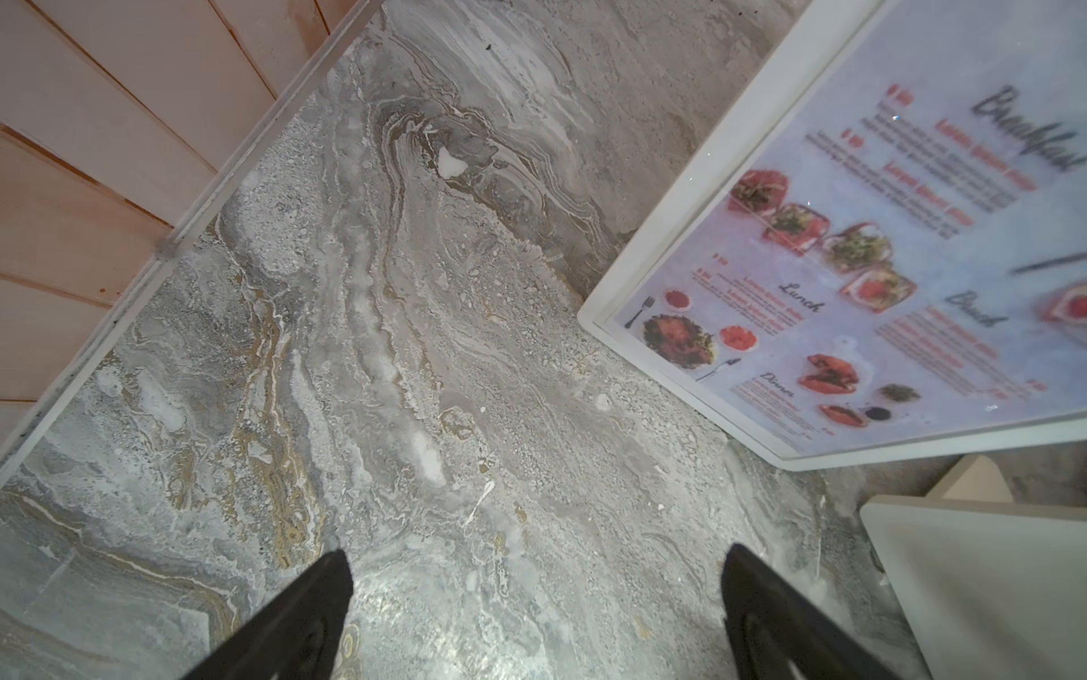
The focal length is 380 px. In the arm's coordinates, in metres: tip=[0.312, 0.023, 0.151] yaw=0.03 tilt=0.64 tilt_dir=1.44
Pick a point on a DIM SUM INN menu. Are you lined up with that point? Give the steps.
DIM SUM INN menu: pixel (866, 301)
Going straight down, the gripper lands at: (507, 476)
Offset right in the image ≈ 0.124 m
Offset up in the image ≈ 0.072 m
Image right, in the arm's axes = (cos(yaw), sin(yaw)) = (cos(0.03), sin(0.03)) = (1.000, 0.030)
Image up, in the arm's axes = (-sin(yaw), cos(yaw)) = (-0.030, 1.000)
Move = offset right × image right + offset up × image up = 0.124 × (1.000, 0.030) + 0.072 × (-0.030, 1.000) = (0.122, 0.076) m
New position = tip + move = (0.312, 0.023) + (0.122, 0.076) = (0.434, 0.099) m
Length of the move = √(0.122² + 0.076²) = 0.144 m
Lined up (within 0.02 m)? 0.144 ≥ 0.02, so no
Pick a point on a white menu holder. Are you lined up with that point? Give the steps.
White menu holder: pixel (983, 560)
Going straight down, the gripper lands at: (507, 476)
Offset right in the image ≈ 0.250 m
Offset up in the image ≈ -0.038 m
Image right, in the arm's axes = (cos(yaw), sin(yaw)) = (cos(0.03), sin(0.03)) = (1.000, 0.030)
Image up, in the arm's axes = (-sin(yaw), cos(yaw)) = (-0.030, 1.000)
Move = offset right × image right + offset up × image up = 0.250 × (1.000, 0.030) + (-0.038) × (-0.030, 1.000) = (0.251, -0.030) m
New position = tip + move = (0.312, 0.023) + (0.251, -0.030) = (0.563, -0.007) m
Length of the move = √(0.251² + (-0.030)²) = 0.253 m
Lined up (within 0.02 m)? 0.253 ≥ 0.02, so no
